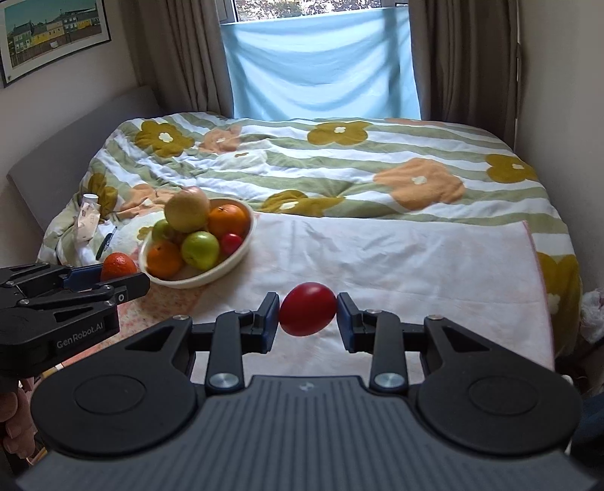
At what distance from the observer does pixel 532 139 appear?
3.018 ft

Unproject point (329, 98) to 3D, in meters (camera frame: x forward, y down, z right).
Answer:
(1.512, -0.776, 0.143)

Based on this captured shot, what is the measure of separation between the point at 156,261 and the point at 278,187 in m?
0.602

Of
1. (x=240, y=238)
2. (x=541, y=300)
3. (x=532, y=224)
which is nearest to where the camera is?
(x=541, y=300)

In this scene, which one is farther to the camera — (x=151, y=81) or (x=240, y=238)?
(x=151, y=81)

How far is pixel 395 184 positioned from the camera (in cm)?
82.2

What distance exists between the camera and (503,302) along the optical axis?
27.3cm

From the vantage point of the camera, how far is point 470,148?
0.951 metres

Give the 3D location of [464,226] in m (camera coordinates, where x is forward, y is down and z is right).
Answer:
(0.394, -0.009, 0.251)

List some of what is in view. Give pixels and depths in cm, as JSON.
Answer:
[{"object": "yellowish pear", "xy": [188, 209], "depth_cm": 37.8}, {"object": "small white bottle", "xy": [89, 216], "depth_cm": 87.1}, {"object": "white bowl", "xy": [242, 247], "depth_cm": 37.5}, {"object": "smooth red fruit", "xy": [308, 315], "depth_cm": 13.3}, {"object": "flowered duvet", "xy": [378, 165], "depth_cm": 92.7}, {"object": "white cloth", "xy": [396, 264], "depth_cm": 35.6}]

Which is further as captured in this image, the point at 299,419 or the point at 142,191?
the point at 142,191

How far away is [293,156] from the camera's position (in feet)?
3.482

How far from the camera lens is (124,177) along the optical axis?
104.0 cm

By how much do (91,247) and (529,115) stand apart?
1927 millimetres

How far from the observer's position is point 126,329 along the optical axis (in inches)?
12.73

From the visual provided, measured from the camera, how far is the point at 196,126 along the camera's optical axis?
1437 mm

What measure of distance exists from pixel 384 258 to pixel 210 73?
5.286ft

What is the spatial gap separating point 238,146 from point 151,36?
3.403 ft
